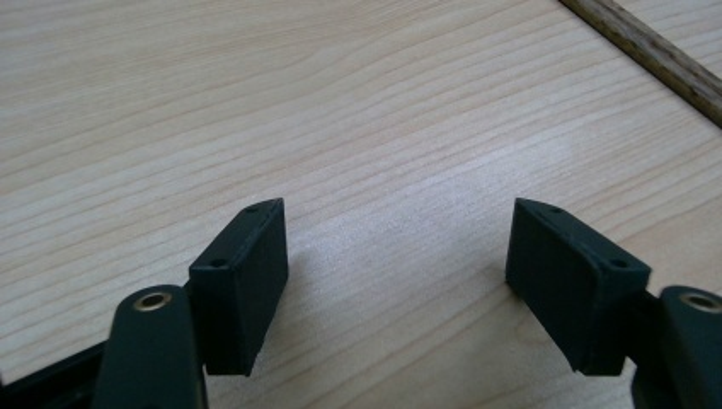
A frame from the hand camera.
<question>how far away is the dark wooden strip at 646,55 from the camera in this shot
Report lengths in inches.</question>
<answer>5.7 in</answer>
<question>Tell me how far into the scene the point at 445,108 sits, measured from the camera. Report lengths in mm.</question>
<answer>139 mm</answer>
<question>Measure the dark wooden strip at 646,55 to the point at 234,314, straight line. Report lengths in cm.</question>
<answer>17.7 cm</answer>
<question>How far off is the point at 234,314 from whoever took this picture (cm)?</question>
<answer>6.4 cm</answer>
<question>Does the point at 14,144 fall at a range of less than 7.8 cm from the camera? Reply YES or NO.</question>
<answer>NO</answer>
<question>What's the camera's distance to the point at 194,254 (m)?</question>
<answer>0.111 m</answer>
